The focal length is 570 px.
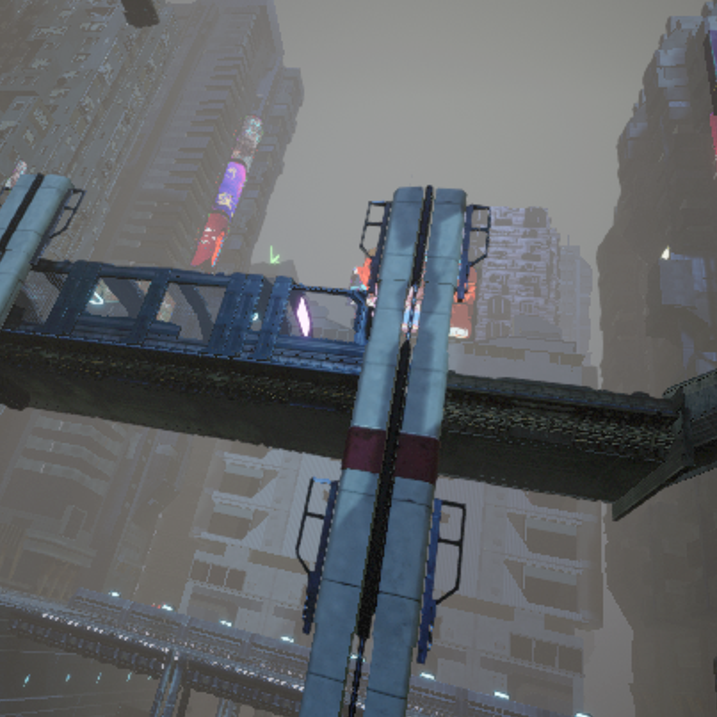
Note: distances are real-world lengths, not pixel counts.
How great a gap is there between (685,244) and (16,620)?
72.4m

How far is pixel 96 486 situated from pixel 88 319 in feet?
207

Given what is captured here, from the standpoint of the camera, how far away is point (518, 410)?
51.3 feet

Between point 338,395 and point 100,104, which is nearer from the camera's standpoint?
point 338,395

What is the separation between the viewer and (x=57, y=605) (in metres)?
51.2

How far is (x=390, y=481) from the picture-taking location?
44.3 feet

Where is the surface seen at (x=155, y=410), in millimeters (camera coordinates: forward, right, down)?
(19159, -7160, 1808)

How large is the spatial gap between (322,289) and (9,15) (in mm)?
77392

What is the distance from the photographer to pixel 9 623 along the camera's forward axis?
3742cm

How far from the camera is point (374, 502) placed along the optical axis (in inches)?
528

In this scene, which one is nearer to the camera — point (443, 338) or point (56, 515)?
point (443, 338)

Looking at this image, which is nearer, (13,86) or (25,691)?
(25,691)

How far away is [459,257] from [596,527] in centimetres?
7376

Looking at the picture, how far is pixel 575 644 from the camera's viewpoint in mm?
71412

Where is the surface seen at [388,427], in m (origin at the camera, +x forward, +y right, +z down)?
(14.14, 0.64, 1.68)

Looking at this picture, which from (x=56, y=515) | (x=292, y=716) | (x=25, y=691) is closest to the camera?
(x=292, y=716)

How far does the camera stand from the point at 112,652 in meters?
36.3

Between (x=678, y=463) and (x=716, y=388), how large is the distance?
2.72 m

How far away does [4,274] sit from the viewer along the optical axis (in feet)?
57.6

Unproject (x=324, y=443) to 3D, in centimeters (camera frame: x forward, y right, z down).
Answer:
(1899, -124, 283)

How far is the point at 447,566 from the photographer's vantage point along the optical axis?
249 feet

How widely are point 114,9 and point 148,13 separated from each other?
38.8 metres

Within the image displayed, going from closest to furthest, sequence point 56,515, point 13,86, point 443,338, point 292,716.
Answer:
point 443,338
point 292,716
point 13,86
point 56,515
